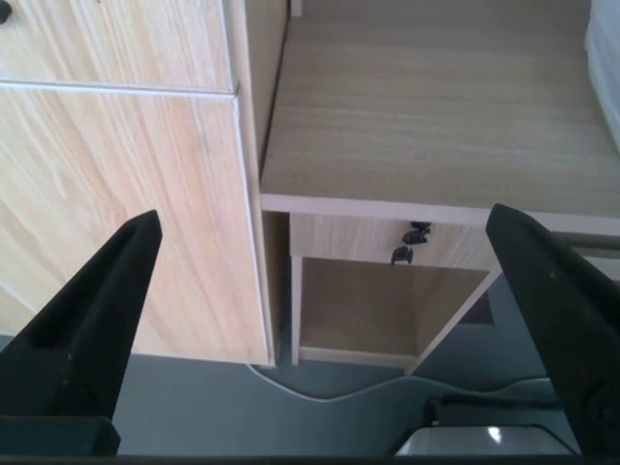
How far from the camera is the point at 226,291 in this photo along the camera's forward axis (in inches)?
25.42

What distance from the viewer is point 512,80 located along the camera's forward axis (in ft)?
1.809

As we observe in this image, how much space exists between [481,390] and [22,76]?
1.084 metres

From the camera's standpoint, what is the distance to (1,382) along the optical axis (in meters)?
0.071

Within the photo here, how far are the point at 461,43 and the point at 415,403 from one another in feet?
2.574

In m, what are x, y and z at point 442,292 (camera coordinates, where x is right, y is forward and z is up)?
(0.245, 0.808, -0.113)

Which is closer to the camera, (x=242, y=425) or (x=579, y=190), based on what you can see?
(x=579, y=190)

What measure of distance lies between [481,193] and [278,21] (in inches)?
12.04

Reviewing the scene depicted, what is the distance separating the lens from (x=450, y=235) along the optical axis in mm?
493

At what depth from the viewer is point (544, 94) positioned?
0.538 m

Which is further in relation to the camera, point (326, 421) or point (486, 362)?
point (486, 362)

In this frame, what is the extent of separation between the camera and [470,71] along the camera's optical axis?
55.8 centimetres

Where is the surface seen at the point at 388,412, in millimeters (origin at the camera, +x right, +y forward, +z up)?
(180, 995, -422)

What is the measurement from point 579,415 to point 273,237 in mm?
499

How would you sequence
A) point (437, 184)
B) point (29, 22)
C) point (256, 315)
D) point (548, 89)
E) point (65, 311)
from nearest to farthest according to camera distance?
point (65, 311), point (29, 22), point (437, 184), point (548, 89), point (256, 315)

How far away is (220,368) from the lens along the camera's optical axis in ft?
3.382

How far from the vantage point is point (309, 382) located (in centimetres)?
102.3

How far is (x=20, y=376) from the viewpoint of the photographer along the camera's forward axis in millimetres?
72

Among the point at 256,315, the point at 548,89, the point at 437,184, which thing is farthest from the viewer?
the point at 256,315

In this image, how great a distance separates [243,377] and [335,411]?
23.3 cm

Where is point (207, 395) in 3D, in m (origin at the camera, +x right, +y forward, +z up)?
(-0.248, 0.993, -0.393)

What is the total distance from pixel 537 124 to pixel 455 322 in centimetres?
37.5

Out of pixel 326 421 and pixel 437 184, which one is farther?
pixel 326 421
